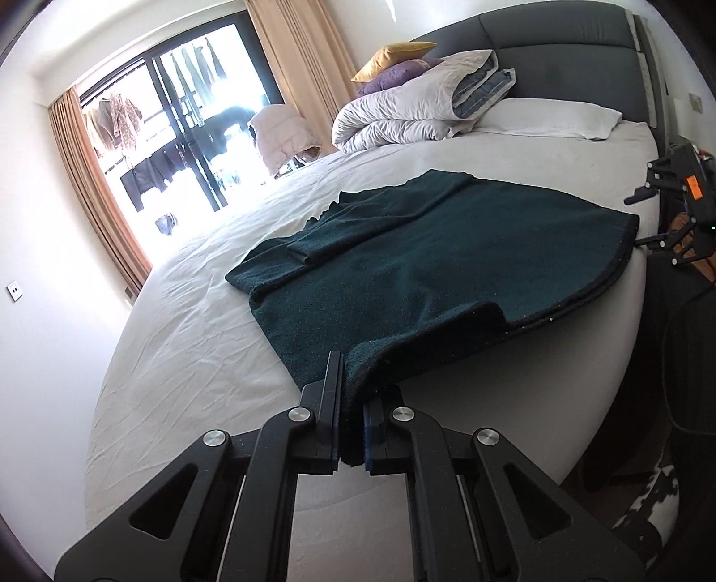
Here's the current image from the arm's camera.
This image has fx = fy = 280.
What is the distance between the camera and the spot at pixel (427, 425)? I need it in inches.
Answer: 2.8 in or so.
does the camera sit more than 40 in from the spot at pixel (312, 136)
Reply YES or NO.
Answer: YES
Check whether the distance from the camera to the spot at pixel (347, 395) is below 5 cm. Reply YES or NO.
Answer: NO
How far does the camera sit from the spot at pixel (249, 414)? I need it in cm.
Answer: That's 22.6 cm.
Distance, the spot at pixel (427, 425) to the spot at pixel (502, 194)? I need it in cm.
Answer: They're about 45.6 cm apart.
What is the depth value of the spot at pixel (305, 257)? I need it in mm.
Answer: The spot at pixel (305, 257) sits about 419 mm away.
